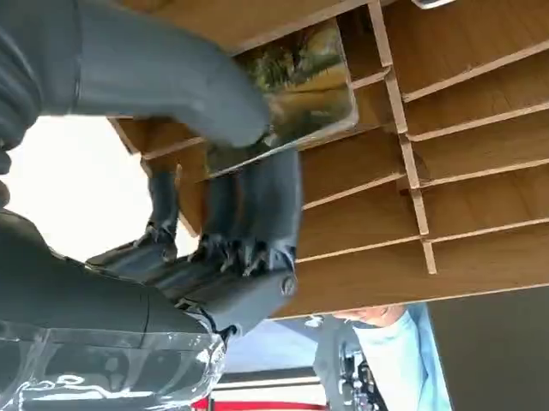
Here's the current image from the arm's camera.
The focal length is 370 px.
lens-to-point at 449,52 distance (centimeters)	12.8
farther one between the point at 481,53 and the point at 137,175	point at 137,175
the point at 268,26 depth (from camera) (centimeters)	12.1
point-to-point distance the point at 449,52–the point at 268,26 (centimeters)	6.3
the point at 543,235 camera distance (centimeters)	17.0
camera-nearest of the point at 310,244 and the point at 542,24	point at 542,24
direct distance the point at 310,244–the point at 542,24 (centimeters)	12.2
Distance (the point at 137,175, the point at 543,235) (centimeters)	28.7
